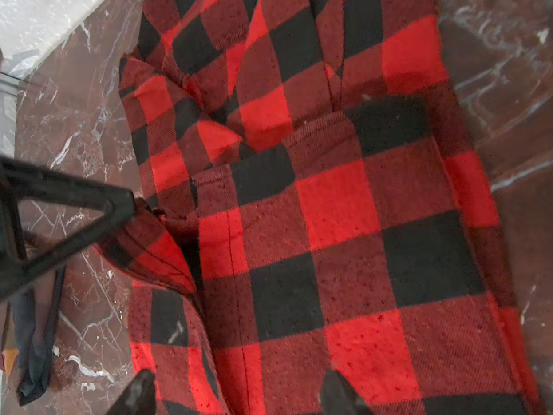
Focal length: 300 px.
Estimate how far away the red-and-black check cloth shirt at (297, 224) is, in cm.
17.2
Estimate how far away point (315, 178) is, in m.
0.18
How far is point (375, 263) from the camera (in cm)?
16.7
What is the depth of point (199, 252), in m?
0.21
